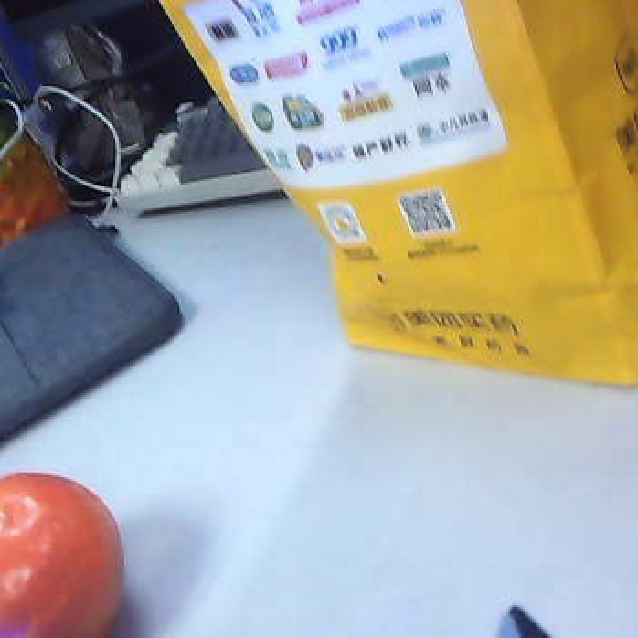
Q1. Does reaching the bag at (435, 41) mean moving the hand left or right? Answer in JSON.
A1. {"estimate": "right"}

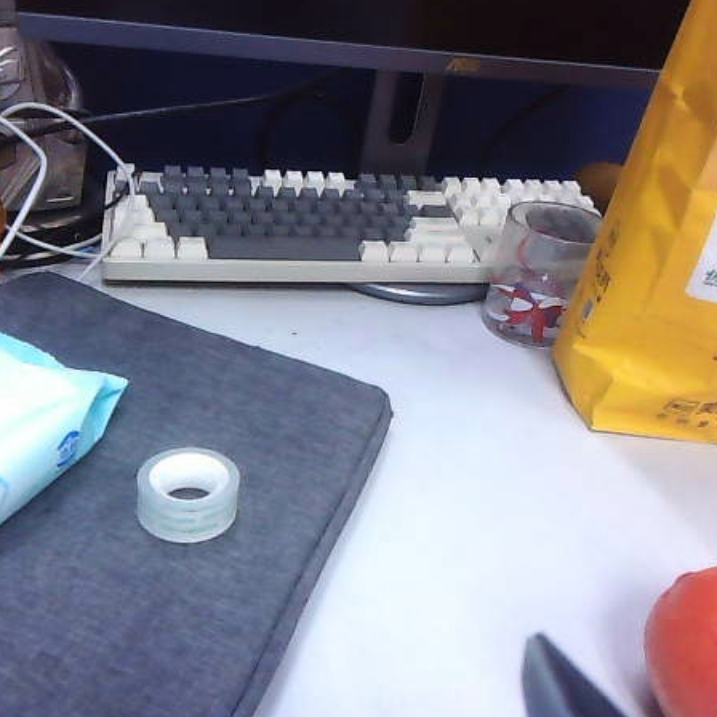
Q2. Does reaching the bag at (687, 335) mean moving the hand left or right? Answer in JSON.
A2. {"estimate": "right"}

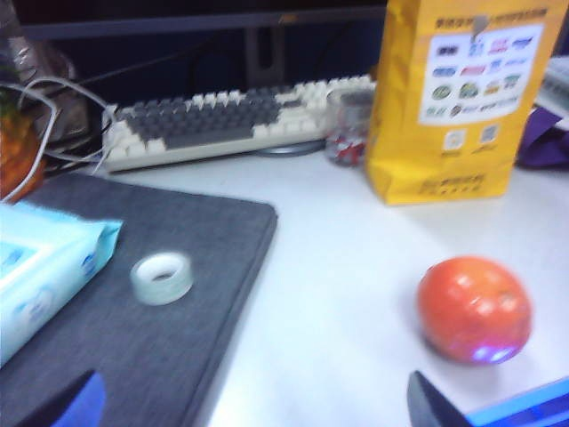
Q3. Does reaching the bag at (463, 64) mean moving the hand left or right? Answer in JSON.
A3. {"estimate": "right"}

